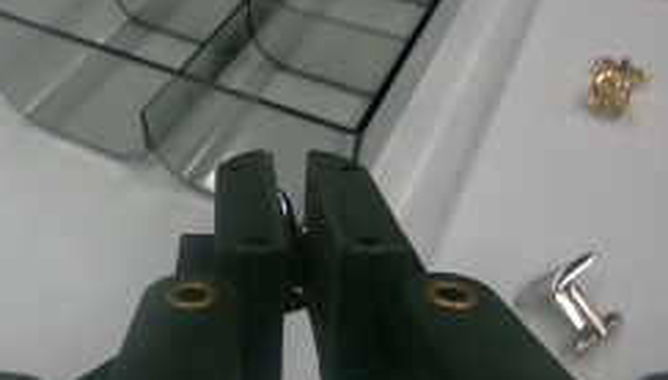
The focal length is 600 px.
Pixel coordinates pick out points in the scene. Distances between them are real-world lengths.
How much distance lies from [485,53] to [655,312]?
106 mm

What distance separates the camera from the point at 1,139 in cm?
18.2

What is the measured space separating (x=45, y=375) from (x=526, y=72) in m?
0.182

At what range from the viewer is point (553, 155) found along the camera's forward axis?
195mm

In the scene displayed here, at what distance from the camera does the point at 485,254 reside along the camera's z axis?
168 mm

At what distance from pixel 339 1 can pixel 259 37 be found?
0.154 feet

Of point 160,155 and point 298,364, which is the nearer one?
point 298,364

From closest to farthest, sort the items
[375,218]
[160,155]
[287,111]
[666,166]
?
[375,218] → [287,111] → [160,155] → [666,166]

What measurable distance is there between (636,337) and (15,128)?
0.623ft

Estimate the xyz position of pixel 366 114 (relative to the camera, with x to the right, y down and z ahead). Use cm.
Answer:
(0.7, -1.7, 13.4)

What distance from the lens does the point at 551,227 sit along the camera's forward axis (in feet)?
0.579

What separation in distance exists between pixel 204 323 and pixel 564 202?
5.56 inches

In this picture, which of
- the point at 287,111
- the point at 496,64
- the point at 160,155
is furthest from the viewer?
the point at 496,64

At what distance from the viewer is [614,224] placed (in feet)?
0.587

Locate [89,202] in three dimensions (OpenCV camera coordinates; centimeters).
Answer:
(-7.3, 0.4, 16.9)

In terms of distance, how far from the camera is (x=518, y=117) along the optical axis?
0.205 metres

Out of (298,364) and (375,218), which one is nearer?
(375,218)

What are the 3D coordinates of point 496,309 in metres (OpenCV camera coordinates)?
(0.019, 0.015, 0.075)

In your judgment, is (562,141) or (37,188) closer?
(37,188)

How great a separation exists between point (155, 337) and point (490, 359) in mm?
37

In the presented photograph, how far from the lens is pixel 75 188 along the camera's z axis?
171 mm

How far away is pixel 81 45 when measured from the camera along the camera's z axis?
14.5 centimetres

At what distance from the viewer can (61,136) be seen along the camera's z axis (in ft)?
0.605
